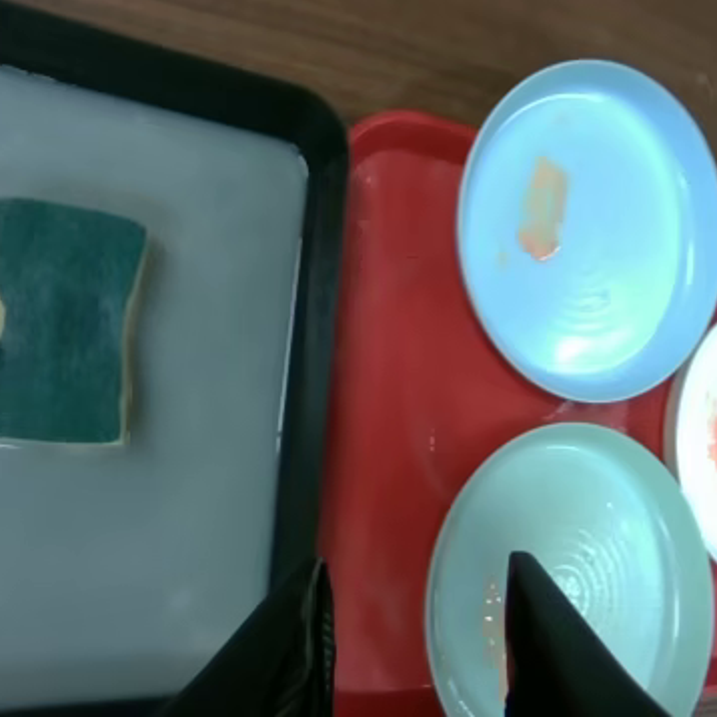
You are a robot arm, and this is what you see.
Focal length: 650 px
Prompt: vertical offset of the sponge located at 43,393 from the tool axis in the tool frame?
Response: It's 4.3 centimetres down.

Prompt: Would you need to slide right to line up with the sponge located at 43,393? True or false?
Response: false

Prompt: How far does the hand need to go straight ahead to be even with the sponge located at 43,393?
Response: The sponge located at 43,393 is 13.5 centimetres ahead.

